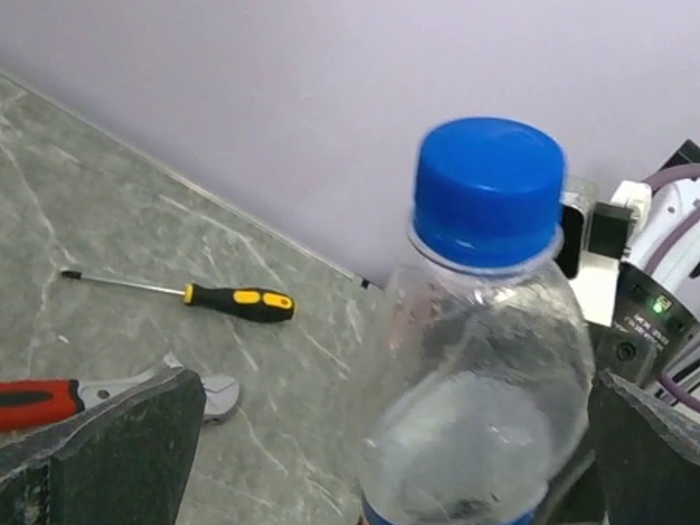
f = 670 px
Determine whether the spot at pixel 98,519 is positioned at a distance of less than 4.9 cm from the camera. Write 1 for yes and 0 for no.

0

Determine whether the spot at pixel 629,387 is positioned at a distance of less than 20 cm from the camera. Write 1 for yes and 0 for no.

1

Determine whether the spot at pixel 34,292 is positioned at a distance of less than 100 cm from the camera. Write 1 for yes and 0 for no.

1

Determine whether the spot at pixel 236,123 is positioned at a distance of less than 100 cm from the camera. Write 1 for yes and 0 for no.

1

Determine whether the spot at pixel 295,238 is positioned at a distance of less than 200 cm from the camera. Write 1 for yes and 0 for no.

1

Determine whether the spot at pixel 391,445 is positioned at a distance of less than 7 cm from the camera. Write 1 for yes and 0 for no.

0

